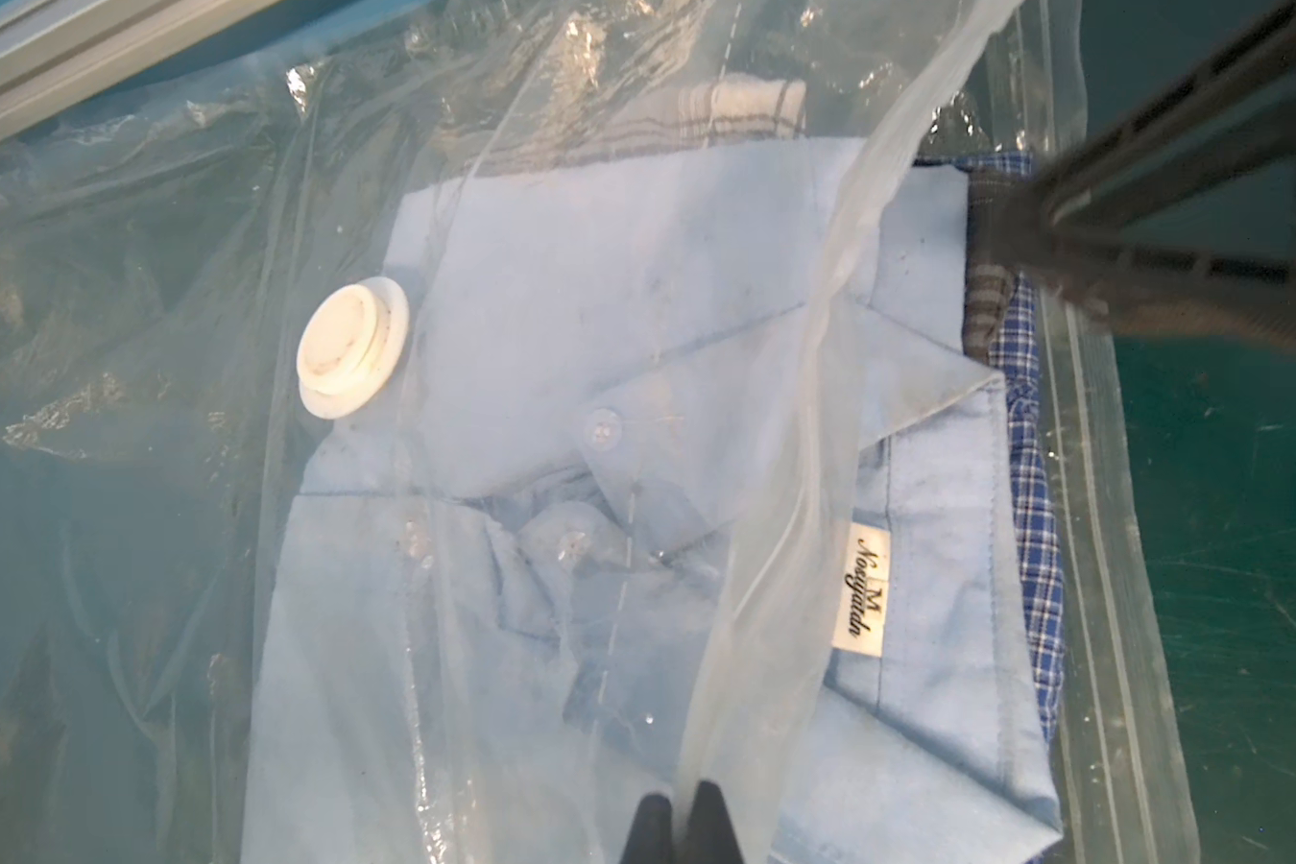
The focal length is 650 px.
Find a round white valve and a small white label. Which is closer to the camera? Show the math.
Round white valve: at (352, 353), depth ≈ 23.0 cm
Small white label: at (864, 591), depth ≈ 17.3 cm
Comparison: 17.3 < 23.0
Answer: small white label
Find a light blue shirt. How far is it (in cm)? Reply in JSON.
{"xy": [660, 310], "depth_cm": 20.3}
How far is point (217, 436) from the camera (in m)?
0.303
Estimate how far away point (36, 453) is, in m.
0.329
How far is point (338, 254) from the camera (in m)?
0.311
